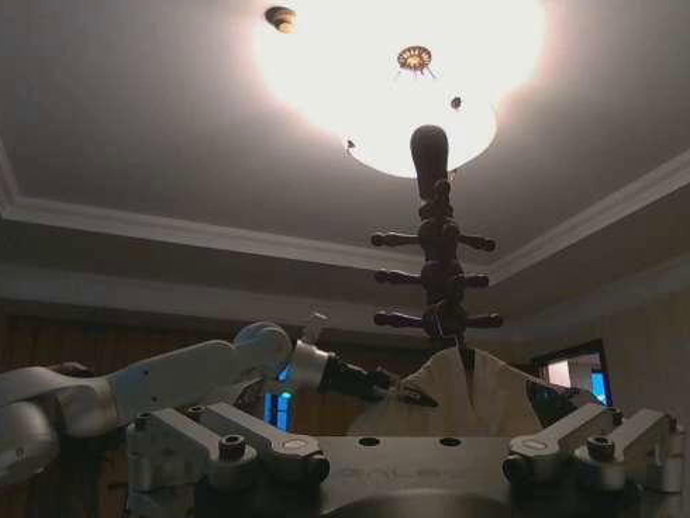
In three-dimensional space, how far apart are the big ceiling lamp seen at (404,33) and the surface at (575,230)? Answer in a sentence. Measured point to point, the big ceiling lamp seen at (404,33) and the surface at (575,230) are 2.14 m apart.
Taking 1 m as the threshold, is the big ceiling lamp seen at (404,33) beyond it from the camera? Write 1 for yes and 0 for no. 1
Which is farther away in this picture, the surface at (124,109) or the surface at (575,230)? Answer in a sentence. Given the surface at (124,109) and the surface at (575,230), the farther one from the lens is the surface at (575,230).
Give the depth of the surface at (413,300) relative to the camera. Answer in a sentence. From the viewpoint of this photo, the surface at (413,300) is 4.87 m away.
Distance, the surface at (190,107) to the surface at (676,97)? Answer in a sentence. The estimated distance from the surface at (676,97) to the surface at (190,107) is 2.21 m.
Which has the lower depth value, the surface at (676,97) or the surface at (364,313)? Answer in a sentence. For the surface at (676,97) versus the surface at (364,313), closer to the camera is the surface at (676,97).
